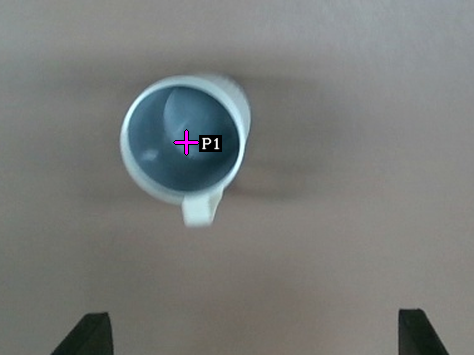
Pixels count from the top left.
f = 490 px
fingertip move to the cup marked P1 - left by 7.5 cm, up by 3.0 cm and forward by 26.3 cm
